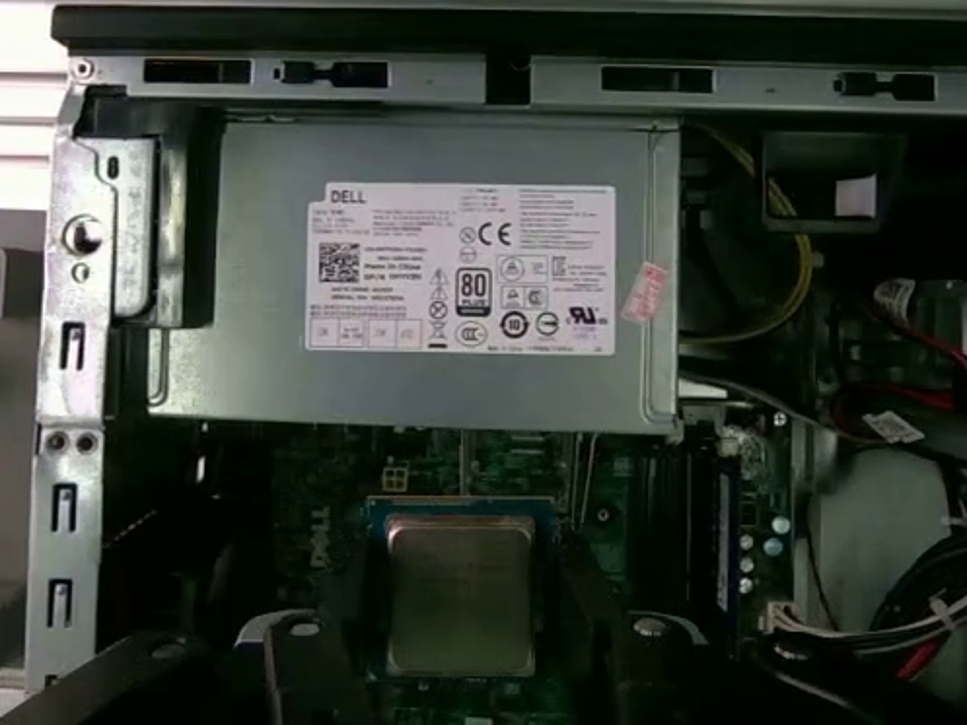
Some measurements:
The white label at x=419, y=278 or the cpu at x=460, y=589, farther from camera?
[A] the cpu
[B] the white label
B

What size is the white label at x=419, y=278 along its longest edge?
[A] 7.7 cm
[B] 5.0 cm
A

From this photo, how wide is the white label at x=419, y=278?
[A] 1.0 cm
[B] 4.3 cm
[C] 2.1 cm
B

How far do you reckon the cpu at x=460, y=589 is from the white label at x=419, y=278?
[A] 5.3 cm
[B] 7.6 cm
B

